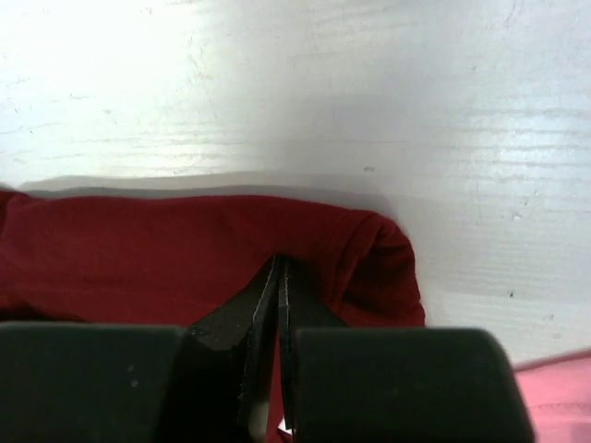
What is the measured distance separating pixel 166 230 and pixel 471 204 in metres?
0.116

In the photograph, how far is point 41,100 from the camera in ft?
0.463

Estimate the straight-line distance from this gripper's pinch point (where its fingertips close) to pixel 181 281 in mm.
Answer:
49

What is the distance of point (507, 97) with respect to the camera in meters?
0.096

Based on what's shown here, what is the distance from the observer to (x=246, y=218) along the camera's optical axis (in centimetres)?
13.6

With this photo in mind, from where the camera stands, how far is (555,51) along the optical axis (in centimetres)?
8.8

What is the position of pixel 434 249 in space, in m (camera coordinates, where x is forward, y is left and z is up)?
(0.127, -0.049, -0.008)

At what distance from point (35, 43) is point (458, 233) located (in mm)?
163

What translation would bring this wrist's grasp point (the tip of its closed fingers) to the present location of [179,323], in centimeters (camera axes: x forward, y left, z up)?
(2.8, 5.1, -3.1)

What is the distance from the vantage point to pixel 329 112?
4.39 inches

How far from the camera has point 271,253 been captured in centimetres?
14.0

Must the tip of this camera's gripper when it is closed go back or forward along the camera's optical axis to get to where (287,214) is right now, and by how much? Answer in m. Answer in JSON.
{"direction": "back", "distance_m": 0.019}

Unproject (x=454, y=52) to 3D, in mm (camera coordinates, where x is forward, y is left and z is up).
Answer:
(94, -42, 46)

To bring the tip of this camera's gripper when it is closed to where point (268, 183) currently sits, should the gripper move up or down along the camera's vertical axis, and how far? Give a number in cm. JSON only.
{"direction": "up", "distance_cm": 3.3}

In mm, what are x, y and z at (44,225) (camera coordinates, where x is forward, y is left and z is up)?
(168, 118, 1)

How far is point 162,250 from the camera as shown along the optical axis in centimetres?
15.6

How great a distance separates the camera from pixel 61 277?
0.615ft

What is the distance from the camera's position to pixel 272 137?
0.121 m

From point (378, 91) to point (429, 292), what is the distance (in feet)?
0.252

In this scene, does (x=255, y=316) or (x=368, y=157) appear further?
(x=368, y=157)

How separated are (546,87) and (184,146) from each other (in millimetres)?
114

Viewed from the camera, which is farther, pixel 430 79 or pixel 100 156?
pixel 100 156

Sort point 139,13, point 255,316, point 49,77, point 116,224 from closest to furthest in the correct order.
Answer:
point 255,316, point 139,13, point 49,77, point 116,224

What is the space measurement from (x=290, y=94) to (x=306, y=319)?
69mm

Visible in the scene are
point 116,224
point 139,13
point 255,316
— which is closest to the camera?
point 255,316

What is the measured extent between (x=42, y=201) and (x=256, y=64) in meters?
0.127

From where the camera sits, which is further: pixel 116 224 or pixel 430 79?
pixel 116 224
